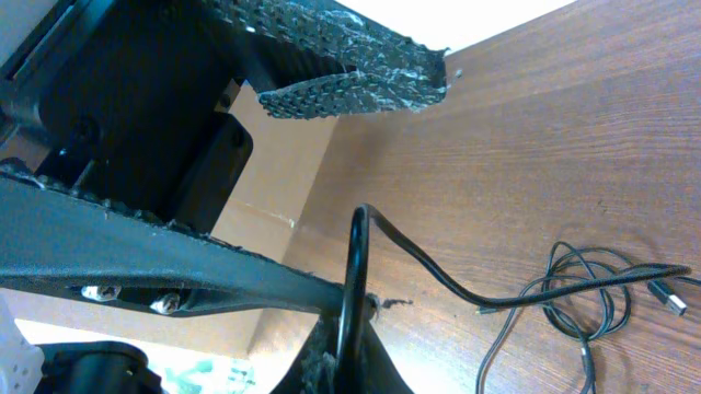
Q1. Does the surface at <537, 229> fall at a range of less than 30 inches from the camera?
(A) Yes
(B) No
A1. (A)

Q2. In this picture, how far from the camera is the surface at <192, 123>?
(A) 10.3 inches
(B) 4.7 inches
A2. (B)

Q3. Is the surface at <48, 263> nearer the camera than the surface at <111, 164> is?
(A) No
(B) Yes
A3. (B)

Q4. What distance is the surface at <577, 358> from the camera at?
(A) 3.8 inches
(B) 13.1 inches
(C) 7.1 inches
A4. (B)

Q5. Is the surface at <43, 162> less than 2 inches out from the lens?
(A) No
(B) Yes
A5. (A)

Q6. Camera-to-surface at <129, 81> range?
(A) 1.8 inches
(B) 3.8 inches
A6. (B)

Q7. What's the as-the-crow-flies distance from the surface at <43, 162> to the surface at <129, 81>?
(A) 1.2 inches
(B) 0.4 inches
(C) 2.1 inches
(D) 0.6 inches
A7. (A)

